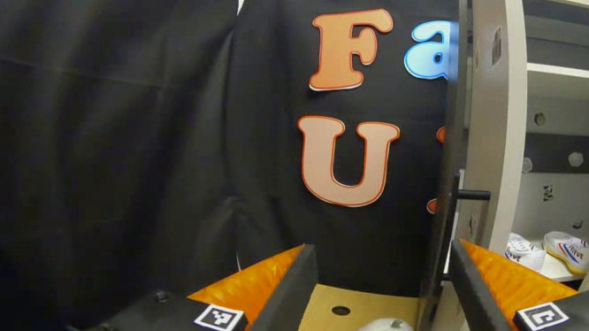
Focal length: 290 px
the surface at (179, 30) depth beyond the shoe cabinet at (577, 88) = 17.8 inches
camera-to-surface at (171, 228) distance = 34.3 inches
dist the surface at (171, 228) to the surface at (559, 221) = 46.7 inches
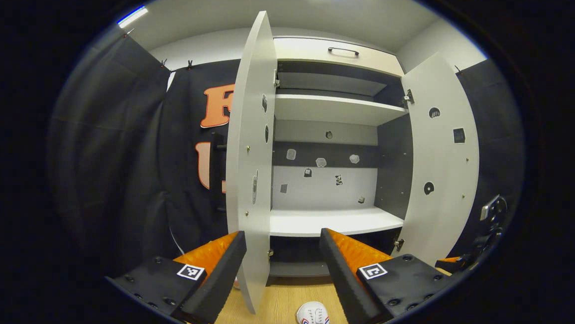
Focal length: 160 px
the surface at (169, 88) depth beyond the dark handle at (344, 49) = 15.4 inches
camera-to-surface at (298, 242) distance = 25.9 inches
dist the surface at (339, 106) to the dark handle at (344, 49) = 11.3 inches
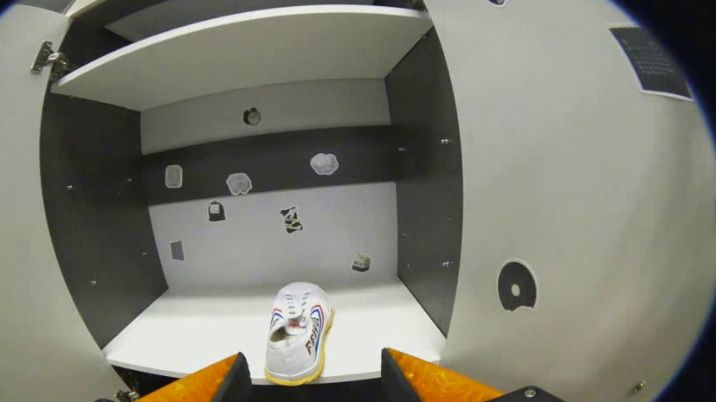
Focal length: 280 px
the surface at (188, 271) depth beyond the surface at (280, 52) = 5.9 inches
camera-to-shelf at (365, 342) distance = 12.9 inches
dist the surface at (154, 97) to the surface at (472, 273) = 22.4 inches
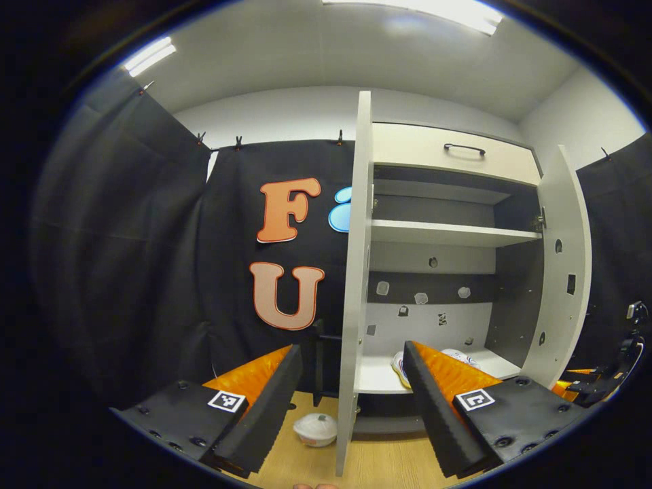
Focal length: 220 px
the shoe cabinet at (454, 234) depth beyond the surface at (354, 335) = 12.2 inches
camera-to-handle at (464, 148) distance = 17.9 inches
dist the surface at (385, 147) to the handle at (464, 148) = 9.1 inches
